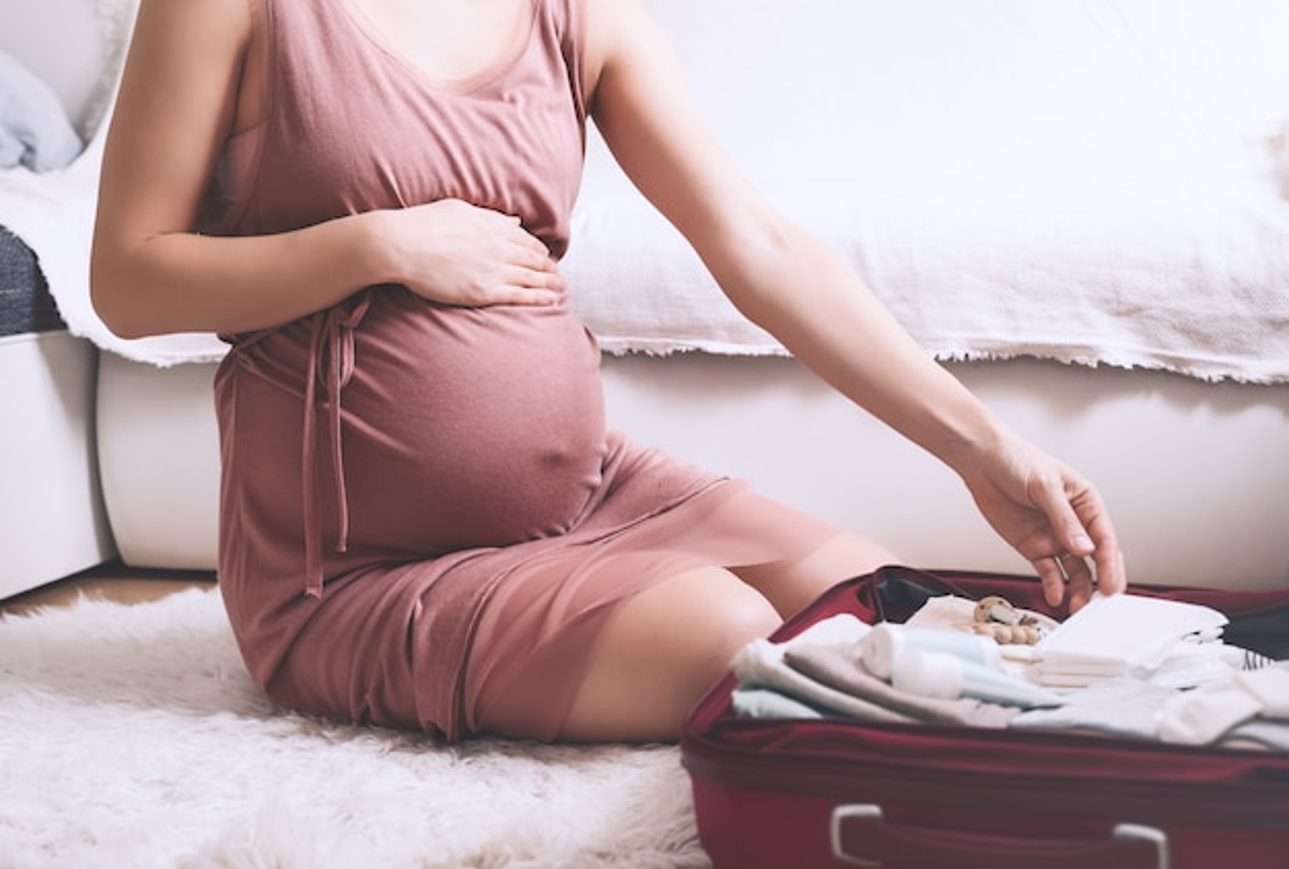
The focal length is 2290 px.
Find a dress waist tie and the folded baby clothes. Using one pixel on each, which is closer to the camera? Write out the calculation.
Dress waist tie: pixel (336, 379), depth ≈ 216.3 cm
Folded baby clothes: pixel (888, 697), depth ≈ 179.8 cm
Compare the depths: 179.8 < 216.3
Closer to the camera: folded baby clothes
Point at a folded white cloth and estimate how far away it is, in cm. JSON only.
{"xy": [1121, 637], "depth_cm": 195.4}
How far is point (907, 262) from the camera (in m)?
2.722
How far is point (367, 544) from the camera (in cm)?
221.5
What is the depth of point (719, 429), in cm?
279.8
